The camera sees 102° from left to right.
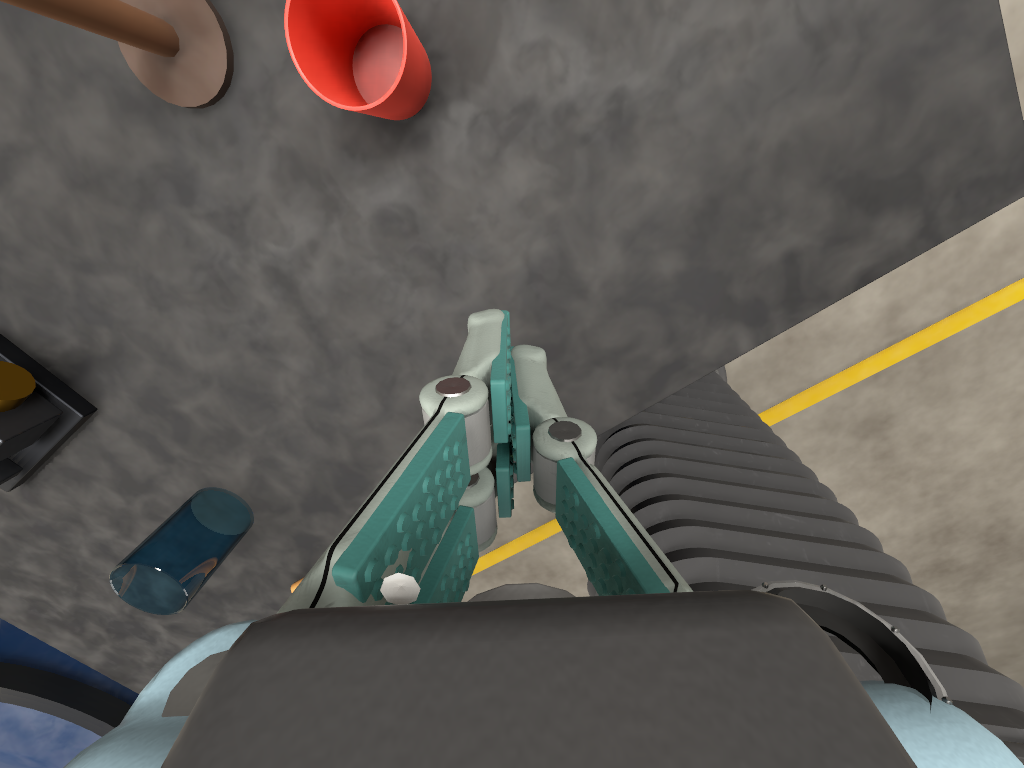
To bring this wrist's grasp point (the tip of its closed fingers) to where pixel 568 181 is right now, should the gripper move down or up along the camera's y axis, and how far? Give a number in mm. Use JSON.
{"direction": "up", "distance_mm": 166}

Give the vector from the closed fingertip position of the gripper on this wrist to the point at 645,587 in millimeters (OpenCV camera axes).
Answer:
(21, 28, -70)

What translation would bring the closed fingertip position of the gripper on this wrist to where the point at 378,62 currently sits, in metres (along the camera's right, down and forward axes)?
(-0.096, -0.234, 0.166)

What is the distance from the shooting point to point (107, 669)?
0.673 m

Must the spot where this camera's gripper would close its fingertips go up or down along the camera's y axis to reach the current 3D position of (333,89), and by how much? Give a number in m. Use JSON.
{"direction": "up", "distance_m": 0.191}

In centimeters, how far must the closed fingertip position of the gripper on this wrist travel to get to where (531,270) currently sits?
25.7

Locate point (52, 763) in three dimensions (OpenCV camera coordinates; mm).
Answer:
(-942, 778, 851)

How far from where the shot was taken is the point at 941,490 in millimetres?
1569

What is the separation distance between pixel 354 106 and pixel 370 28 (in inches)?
2.81

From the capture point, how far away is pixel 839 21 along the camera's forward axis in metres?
0.285

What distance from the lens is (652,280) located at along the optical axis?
367 mm

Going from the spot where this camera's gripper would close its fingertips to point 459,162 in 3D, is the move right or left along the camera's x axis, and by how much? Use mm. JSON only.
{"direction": "left", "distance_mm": 41}

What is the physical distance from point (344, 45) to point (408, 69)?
8.2cm

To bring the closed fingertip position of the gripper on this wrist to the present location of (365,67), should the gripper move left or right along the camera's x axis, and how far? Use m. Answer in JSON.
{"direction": "left", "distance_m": 0.105}

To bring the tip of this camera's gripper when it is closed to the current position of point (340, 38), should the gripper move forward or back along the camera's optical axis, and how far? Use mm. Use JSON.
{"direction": "forward", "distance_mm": 144}

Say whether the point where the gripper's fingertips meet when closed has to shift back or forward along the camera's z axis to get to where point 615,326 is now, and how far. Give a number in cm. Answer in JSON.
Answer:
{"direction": "forward", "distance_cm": 25.4}

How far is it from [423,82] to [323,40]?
63 millimetres

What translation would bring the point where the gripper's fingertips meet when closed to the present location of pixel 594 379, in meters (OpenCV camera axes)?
(0.082, -0.007, 0.278)

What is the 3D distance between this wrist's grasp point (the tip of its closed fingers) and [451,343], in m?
0.277

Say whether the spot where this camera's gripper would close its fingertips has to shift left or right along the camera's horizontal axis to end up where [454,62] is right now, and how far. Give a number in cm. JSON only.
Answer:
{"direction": "left", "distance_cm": 4.2}
